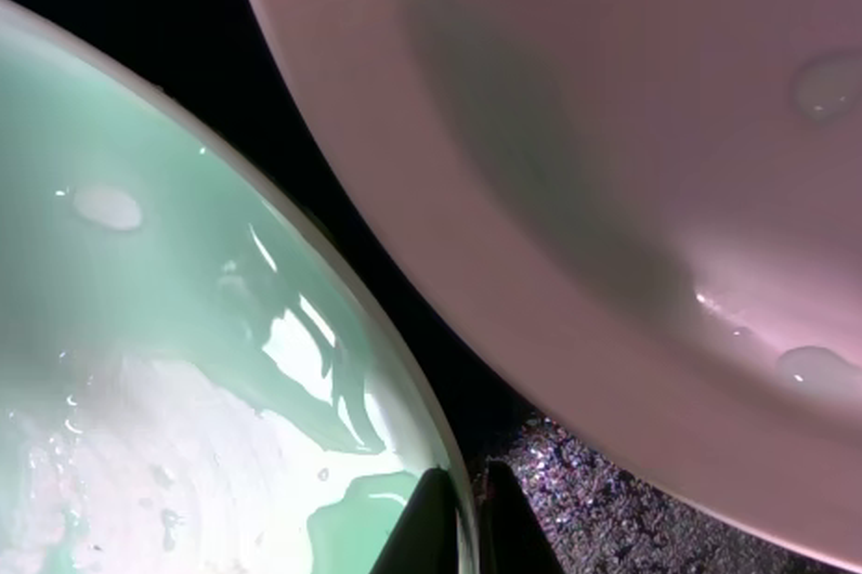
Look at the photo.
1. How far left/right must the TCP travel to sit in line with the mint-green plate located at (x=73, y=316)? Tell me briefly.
Maybe 0.062 meters left.
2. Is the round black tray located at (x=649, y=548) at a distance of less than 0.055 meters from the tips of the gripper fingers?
Yes.
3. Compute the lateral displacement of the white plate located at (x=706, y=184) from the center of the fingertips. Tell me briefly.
Should be 0.034 meters right.
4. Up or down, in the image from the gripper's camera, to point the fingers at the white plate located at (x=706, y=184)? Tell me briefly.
Up in the wrist-cam view.
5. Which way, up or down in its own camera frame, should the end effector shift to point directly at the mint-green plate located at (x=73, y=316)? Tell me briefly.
Up, in the image.
